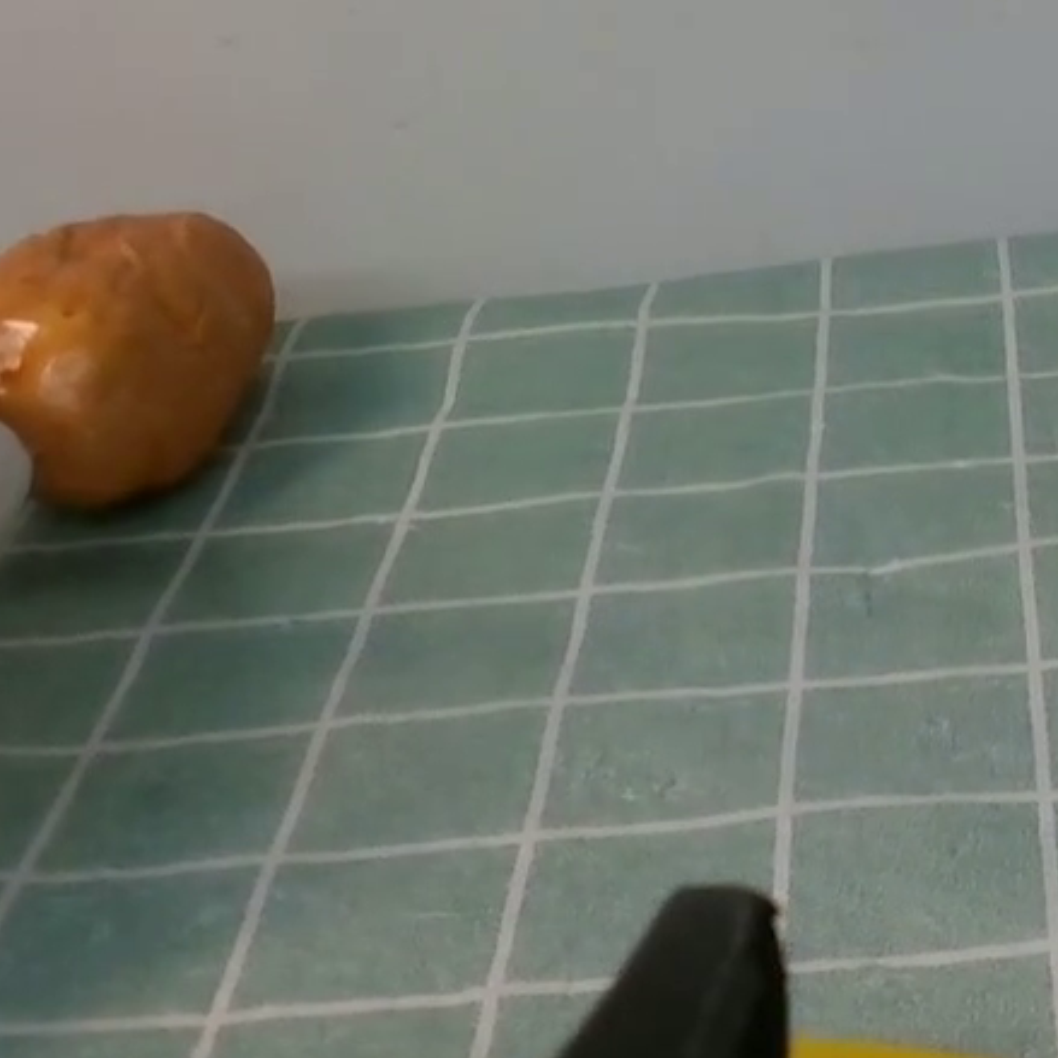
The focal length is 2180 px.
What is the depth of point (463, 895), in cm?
36.4
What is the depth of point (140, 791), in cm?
40.1
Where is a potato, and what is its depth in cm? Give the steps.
Pixel: (116, 350)
Edge pixels: (8, 245), (223, 443)
Span in the image = sqrt((223 - 8)^2 + (443 - 245)^2) = 292 px
Real span: about 6.2 cm
Distance = focal length * real span / span in the image = 2180 * 6.2 / 292 = 46.3 cm
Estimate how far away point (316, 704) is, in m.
0.419
